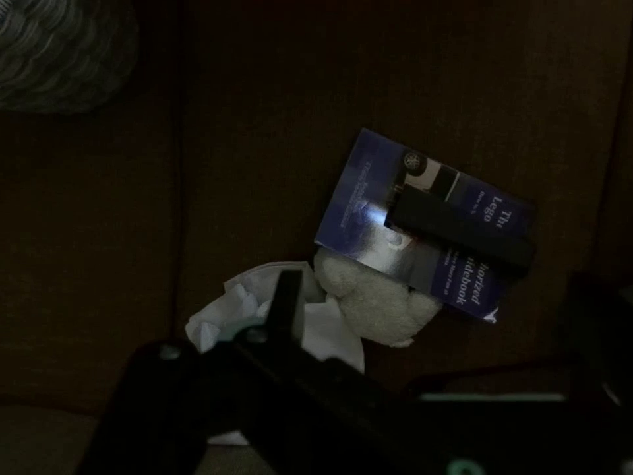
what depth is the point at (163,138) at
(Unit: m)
Approximately 0.616 meters.
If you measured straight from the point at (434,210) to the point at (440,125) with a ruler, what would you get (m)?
Approximately 0.104 meters.
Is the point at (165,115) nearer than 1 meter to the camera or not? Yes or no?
Yes.
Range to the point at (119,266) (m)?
Approximately 0.638 meters.
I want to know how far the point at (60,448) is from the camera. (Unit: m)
Approximately 0.596 meters.
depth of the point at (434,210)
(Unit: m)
Approximately 0.549 meters.
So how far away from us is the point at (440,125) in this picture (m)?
Approximately 0.565 meters.
